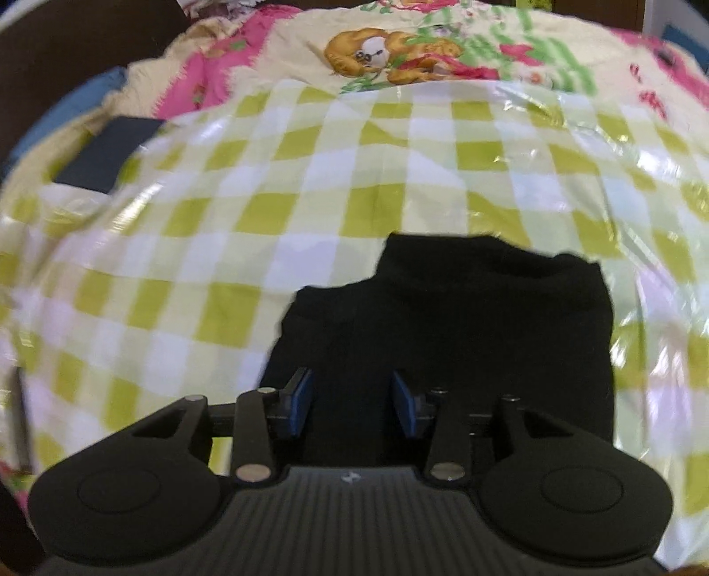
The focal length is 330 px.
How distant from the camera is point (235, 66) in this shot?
1.797 ft

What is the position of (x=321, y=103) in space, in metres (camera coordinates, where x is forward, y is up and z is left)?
(0.387, 0.253, 0.038)

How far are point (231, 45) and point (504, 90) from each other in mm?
743

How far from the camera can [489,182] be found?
293 mm

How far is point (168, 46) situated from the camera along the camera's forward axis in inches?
31.05

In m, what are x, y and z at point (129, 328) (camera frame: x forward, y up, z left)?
(0.286, -0.036, 0.228)

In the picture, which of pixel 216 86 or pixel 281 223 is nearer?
pixel 281 223

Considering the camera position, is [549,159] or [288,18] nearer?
[549,159]

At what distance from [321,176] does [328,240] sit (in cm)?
8.6

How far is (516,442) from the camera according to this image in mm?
62

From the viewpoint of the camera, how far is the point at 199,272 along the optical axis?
11.61 inches

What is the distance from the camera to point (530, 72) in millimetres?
365

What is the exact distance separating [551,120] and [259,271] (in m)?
0.410

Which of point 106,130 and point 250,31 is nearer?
point 106,130

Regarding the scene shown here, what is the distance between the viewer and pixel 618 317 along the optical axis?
0.641ft

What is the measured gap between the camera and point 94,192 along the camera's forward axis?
1.334ft

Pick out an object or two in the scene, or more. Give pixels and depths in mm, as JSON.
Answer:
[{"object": "green-checked bedsheet", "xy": [266, 200], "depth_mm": 325}]

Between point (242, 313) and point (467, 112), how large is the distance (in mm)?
368
